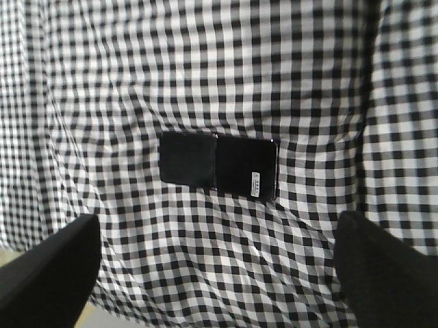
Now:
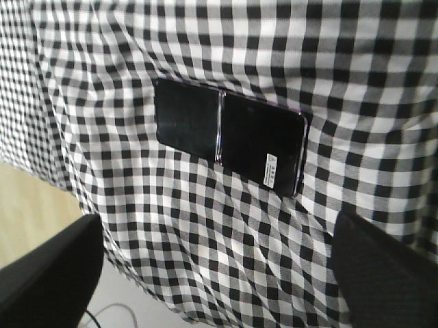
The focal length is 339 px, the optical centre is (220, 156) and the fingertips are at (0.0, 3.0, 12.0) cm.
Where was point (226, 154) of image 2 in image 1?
[220, 179]
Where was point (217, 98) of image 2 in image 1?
[210, 140]
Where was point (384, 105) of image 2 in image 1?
[322, 127]
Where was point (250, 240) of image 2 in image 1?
[245, 241]
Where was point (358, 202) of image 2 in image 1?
[317, 193]
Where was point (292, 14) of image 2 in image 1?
[263, 80]
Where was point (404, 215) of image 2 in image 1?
[345, 198]
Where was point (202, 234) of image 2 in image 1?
[206, 245]
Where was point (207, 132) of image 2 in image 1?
[203, 165]
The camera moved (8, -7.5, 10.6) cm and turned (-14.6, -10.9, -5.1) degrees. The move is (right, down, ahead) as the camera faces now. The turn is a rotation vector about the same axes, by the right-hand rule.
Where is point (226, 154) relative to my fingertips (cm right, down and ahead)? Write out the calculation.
In image 1: (220, 179)
Lens distortion: small
Corrected for the turn = (220, 179) rotated by (14.6, 10.9, 5.1) degrees = (288, 94)
Disparity in x = 288 - 226 = 62 px
Pixels from centre = 288 - 220 = 68 px
Depth = (focal length × move right - pixels from centre × move ahead) / disparity = (339 × 8 - 68 × 10.6) / 62 = (2712 - 720.8) / 62 = 1991.2 / 62 = 32.1 cm
Right of the camera = (x - centre x) × depth / focal length = (226 - 220) × 32.1 / 339 = 0.6 cm
Down from the camera = (y - centre y) × depth / focal length = (154 - 156) × 32.1 / 339 = -0.2 cm
From the fingertips = (right, down, depth) - fingertips = (0.6, -0.2, 32.1) - (0.0, 3.0, 12.0) = (0.6, -3.2, 20.1) cm
Between the fingers? no
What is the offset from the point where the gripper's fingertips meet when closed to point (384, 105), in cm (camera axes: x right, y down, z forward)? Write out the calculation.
In image 1: (322, 127)
Lens distortion: small
Corrected for the turn = (322, 127) rotated by (14.6, 10.9, 5.1) degrees = (413, 43)
Disparity in y = 43 - 105 = -62 px
Pixels from centre = 43 - 156 = -113 px
Depth = (focal length × move down - pixels from centre × move ahead) / disparity = (339 × (-7.5) - (-113) × 10.6) / (-62) = (-2542.5 - (-1197.8)) / (-62) = -1344.7 / (-62) = 21.7 cm
Right of the camera ≈ 10.3 cm
Down from the camera ≈ -3.2 cm
From the fingertips = (right, down, depth) - fingertips = (10.3, -3.2, 21.7) - (0.0, 3.0, 12.0) = (10.3, -6.2, 9.7) cm
Between the fingers? no
